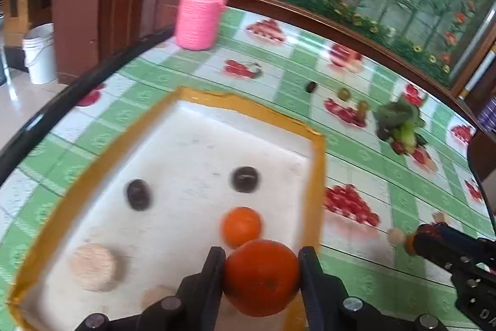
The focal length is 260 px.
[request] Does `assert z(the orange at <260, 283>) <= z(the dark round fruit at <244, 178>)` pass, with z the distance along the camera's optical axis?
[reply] yes
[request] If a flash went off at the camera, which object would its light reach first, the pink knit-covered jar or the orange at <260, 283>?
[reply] the orange
